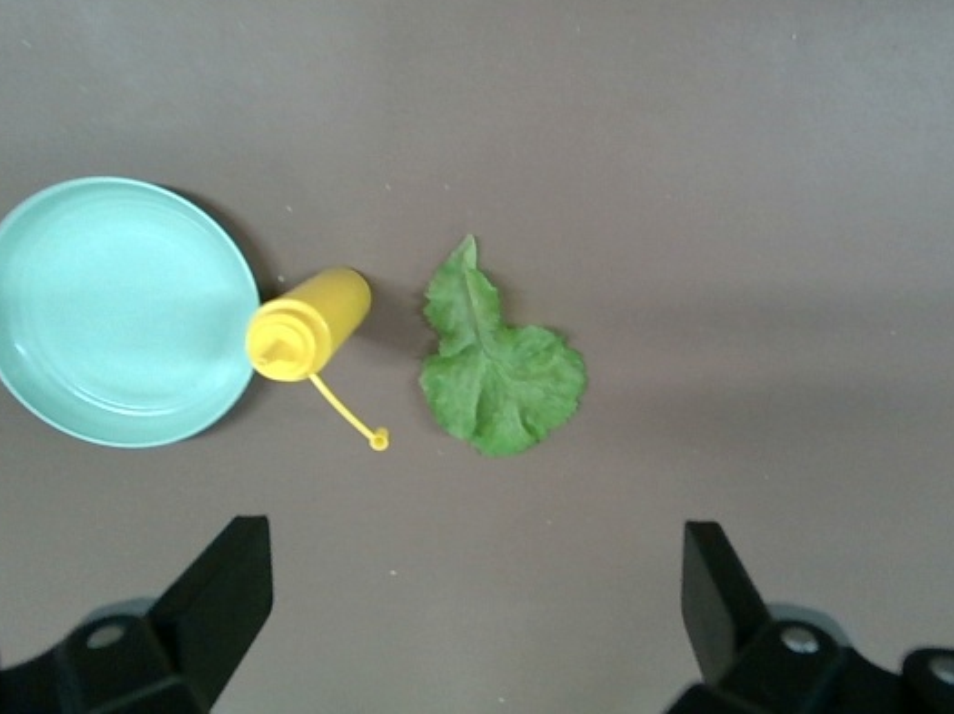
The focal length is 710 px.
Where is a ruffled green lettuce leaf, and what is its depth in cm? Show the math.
Pixel: (498, 369)
Edge pixels: (425, 297), (547, 431)
Apparent size = √((547 - 425)² + (431 - 297)²) = 181 px
Physical size ≈ 14.1 cm
Depth = focal length · physical size / apparent size = 710 · 14.1 / 181 = 55.3 cm
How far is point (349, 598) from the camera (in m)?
0.575
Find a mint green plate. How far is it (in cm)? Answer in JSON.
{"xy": [106, 304], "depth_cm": 51.7}
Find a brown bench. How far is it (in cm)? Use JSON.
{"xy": [762, 79], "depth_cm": 51.3}
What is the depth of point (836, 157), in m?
0.525
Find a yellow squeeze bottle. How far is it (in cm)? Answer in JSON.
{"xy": [306, 324], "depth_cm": 38.7}
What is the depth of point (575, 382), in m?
0.541
